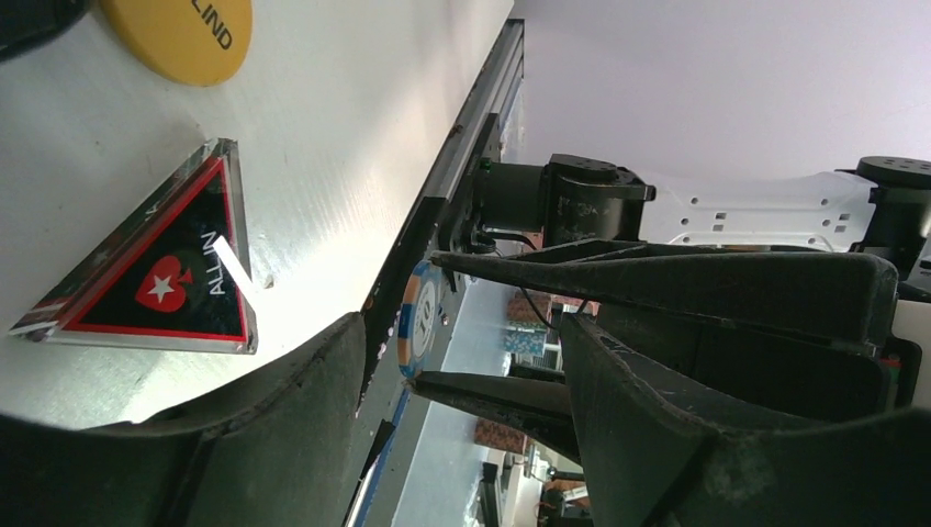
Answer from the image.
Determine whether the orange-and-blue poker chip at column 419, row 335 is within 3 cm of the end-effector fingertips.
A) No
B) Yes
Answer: B) Yes
